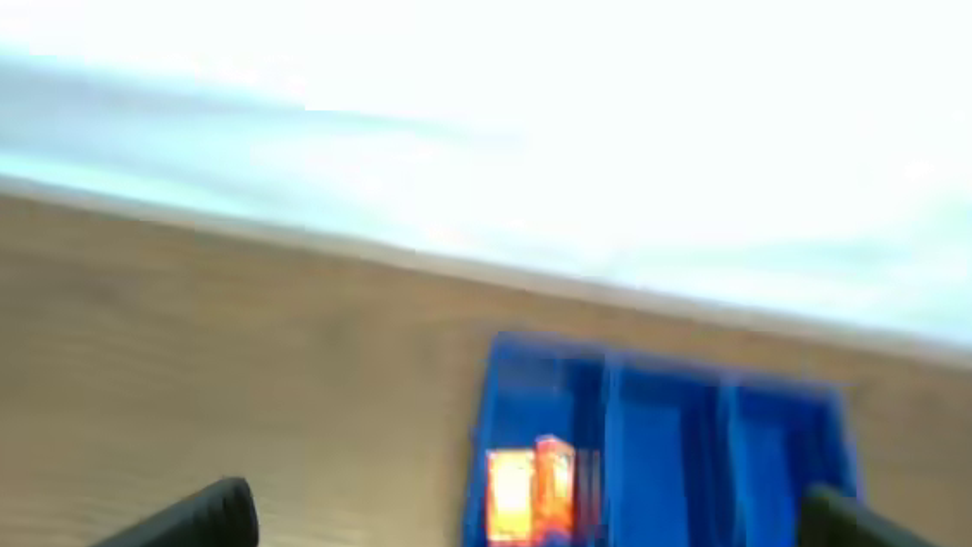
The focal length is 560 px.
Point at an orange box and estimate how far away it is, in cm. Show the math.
Position in the image: (509, 463)
Opposite edges: (486, 500), (533, 501)
Apparent size = sqrt((533 - 486)^2 + (501 - 500)^2) = 47 px
Real size: about 3.6 cm
Distance from the camera = focal length * real size / apparent size = 560 * 3.6 / 47 = 42.9 cm
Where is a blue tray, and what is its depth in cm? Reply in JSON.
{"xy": [707, 442], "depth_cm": 45.3}
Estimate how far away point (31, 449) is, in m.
0.402
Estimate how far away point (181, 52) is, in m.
0.381
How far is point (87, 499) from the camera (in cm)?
39.1
